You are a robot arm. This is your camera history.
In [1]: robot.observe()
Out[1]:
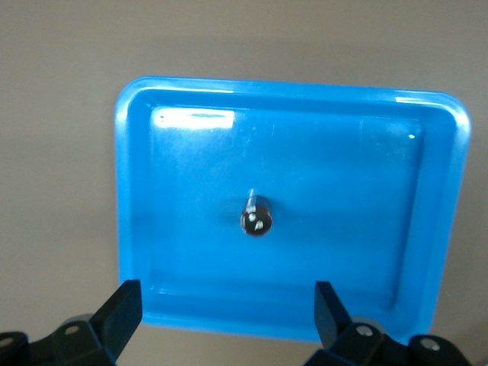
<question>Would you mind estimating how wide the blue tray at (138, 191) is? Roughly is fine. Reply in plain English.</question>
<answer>Something like 0.33m.</answer>
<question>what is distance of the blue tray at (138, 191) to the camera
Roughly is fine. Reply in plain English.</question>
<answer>Depth: 0.31m.</answer>
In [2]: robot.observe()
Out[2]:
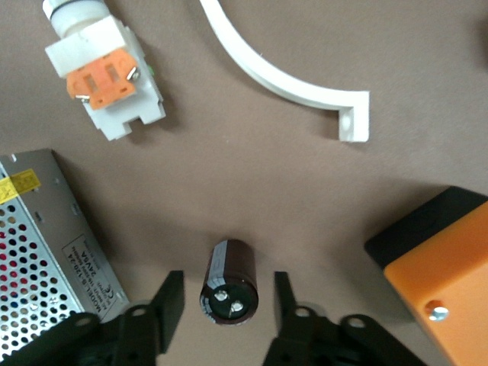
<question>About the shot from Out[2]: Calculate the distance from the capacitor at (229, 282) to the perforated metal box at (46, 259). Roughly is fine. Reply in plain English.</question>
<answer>Best guess: 0.09m.</answer>
